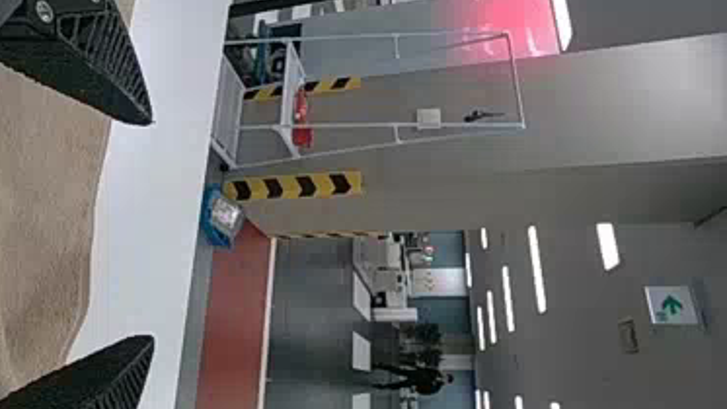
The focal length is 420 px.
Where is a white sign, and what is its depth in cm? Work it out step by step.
Position in the image: (673, 312)
Edges: (672, 287), (672, 324)
Size in pixels = 324 - 287 = 37 px
Actual size ≈ 21.8 cm
Distance = focal length · actual size / size in pixels = 420 · 21.8 / 37 = 247.5 cm
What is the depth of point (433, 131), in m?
2.21
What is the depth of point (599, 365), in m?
3.99
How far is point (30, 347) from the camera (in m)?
0.31
